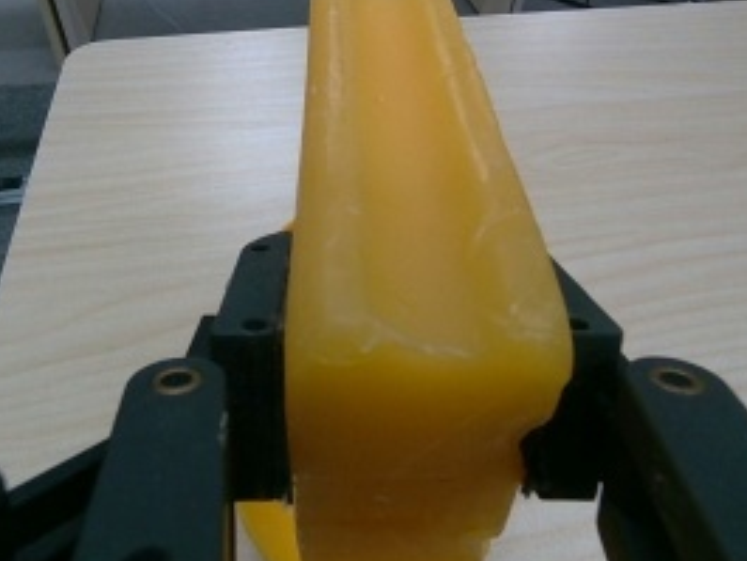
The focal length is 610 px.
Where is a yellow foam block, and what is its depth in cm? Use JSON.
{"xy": [427, 334], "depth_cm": 6.7}
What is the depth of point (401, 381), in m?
0.07
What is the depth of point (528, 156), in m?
0.32
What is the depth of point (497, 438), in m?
0.07
